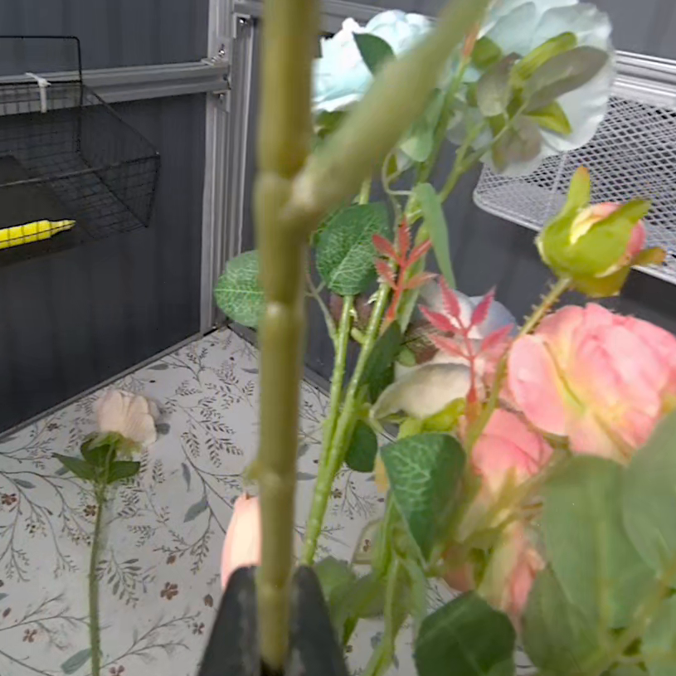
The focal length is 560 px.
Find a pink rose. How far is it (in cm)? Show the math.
Pixel: (600, 371)
Edges: (538, 428), (655, 325)
Span in pixels = √((655 − 538)² + (428 − 325)²) = 156 px
Real span ≈ 4.8 cm
Distance = focal length × real span / span in pixels = 560 × 4.8 / 156 = 17.2 cm
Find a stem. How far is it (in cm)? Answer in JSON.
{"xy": [279, 171], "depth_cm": 6.0}
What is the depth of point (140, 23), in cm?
67.6
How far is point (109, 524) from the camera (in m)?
0.591
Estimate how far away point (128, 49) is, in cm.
67.6
